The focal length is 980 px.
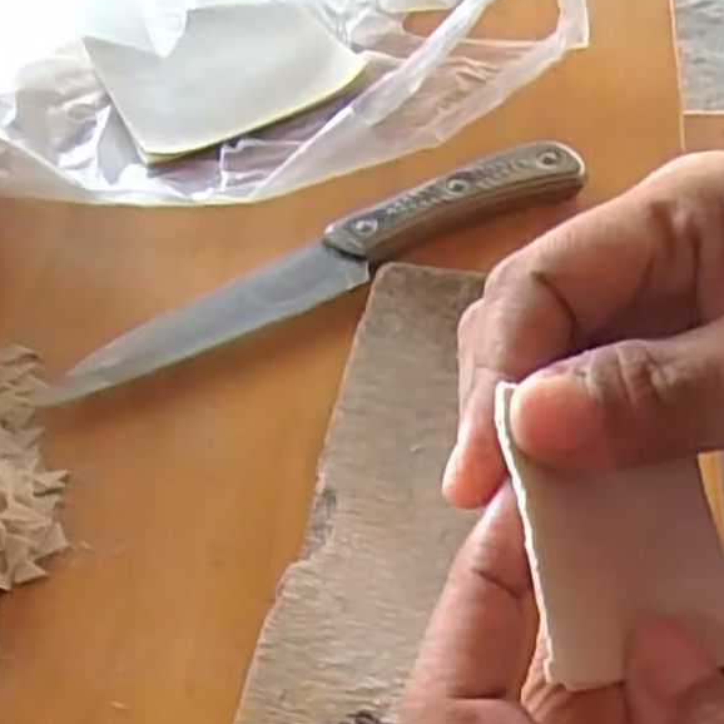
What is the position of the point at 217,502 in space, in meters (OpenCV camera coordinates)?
(-0.044, 0.043, 0.303)

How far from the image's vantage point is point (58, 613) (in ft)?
0.917

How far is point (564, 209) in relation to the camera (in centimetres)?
36.7

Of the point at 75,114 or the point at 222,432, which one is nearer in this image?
the point at 222,432

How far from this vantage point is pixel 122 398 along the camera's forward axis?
326 millimetres

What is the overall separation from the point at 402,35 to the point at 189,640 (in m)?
0.288

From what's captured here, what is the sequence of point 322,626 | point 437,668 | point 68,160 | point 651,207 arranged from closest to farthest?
1. point 437,668
2. point 651,207
3. point 322,626
4. point 68,160

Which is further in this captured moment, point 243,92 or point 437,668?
point 243,92

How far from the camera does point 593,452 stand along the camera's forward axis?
16.8 cm

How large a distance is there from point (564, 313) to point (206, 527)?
15.6 cm

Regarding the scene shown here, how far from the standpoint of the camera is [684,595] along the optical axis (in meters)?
0.178

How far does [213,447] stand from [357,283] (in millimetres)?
76

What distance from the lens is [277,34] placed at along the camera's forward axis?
0.437m

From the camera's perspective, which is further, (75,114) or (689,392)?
(75,114)

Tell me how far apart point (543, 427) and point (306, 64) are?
0.992 ft

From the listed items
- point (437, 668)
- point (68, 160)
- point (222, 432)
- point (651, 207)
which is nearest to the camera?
point (437, 668)

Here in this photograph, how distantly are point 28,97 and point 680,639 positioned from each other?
1.176ft

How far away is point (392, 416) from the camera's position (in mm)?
297

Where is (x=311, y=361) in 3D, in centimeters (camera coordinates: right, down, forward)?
(-1.7, 0.0, 32.9)

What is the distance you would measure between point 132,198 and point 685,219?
0.251 m

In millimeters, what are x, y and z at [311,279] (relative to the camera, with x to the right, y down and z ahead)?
(-18, -29, 343)

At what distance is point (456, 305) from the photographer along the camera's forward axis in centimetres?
32.0

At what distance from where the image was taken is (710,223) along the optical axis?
181 mm
